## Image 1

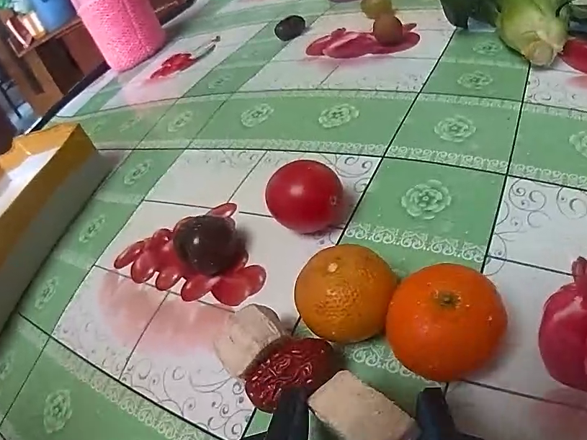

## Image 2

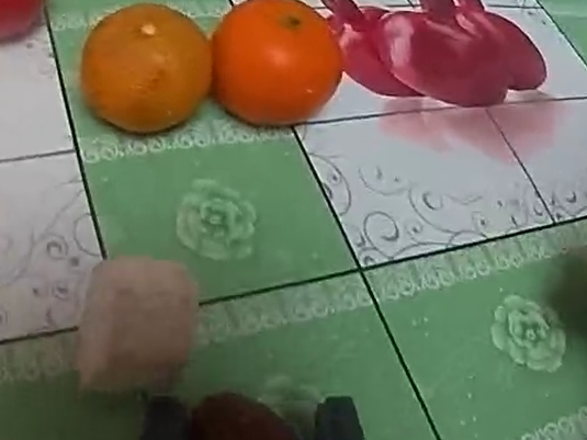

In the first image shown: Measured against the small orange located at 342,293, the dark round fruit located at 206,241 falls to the left in the image.
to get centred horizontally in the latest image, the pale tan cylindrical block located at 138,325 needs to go right.
